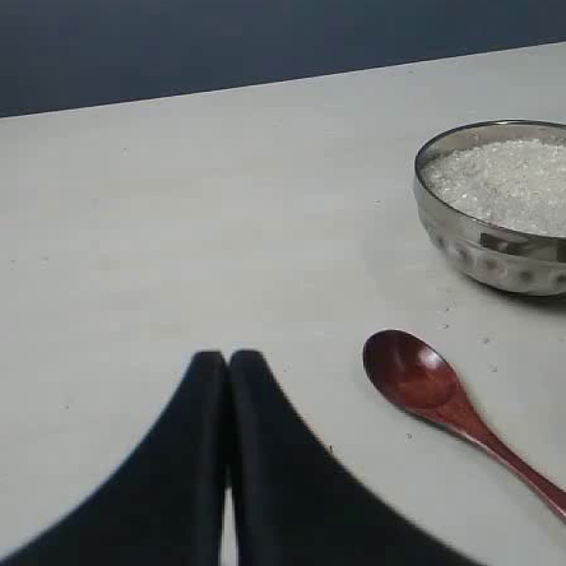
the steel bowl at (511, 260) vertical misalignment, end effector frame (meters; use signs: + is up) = -0.059
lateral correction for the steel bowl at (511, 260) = right
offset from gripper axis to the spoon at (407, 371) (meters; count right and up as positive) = 0.095, -0.110
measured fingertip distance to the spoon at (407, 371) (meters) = 0.230
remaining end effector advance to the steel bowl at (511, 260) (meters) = 0.206
